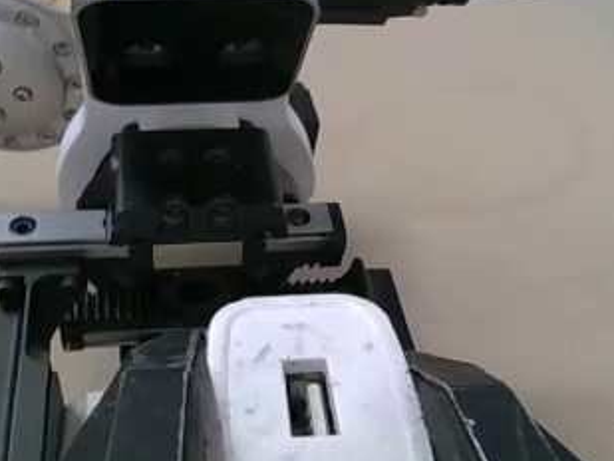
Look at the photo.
Operator: Estimate how far pixel (461, 334) lies from pixel (213, 66) in the physical scene. Answer in a sentence.
Robot: As the crow flies, pixel (213, 66) to pixel (461, 334) is 12.9 centimeters.
Operator: Give the depth of pixel (42, 326) relative to the camera. Answer in a sentence.
Robot: The camera sees pixel (42, 326) at a depth of 15.9 centimeters.
Operator: depth from camera for pixel (110, 328)
Answer in a sentence.
Robot: From the lens, pixel (110, 328) is about 16.7 centimeters away.
Operator: What depth does the camera see pixel (120, 42) at? Answer in a sentence.
Robot: From where the picture was taken, pixel (120, 42) is about 14.4 centimeters away.
Operator: Give me the direct distance from pixel (259, 382) to pixel (110, 328). Answer in a sentence.
Robot: From pixel (259, 382) to pixel (110, 328) it is 9.3 centimeters.
Operator: So how far away from us is pixel (213, 66) in this picture? Answer in a sentence.
Robot: Pixel (213, 66) lies at roughly 15.9 centimeters from the camera.
